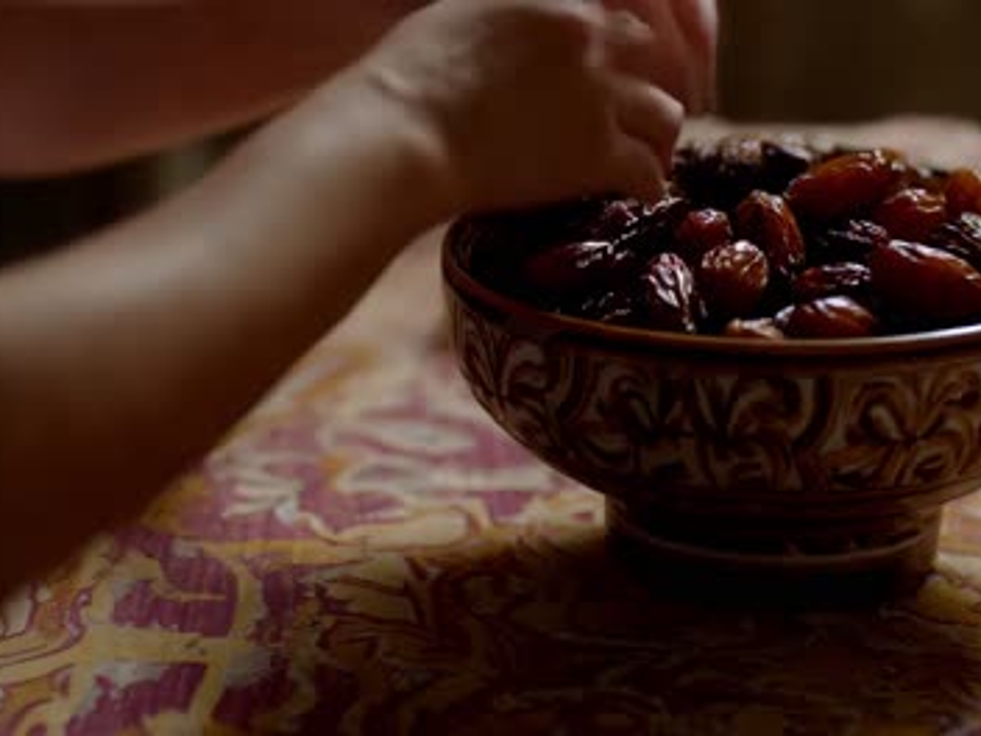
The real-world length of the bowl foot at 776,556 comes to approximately 10.4 centimetres.
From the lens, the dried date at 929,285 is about 82.2 centimetres away.
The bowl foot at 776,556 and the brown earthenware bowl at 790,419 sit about 7.2 centimetres from each other.
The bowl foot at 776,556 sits 85.3 centimetres from the camera.
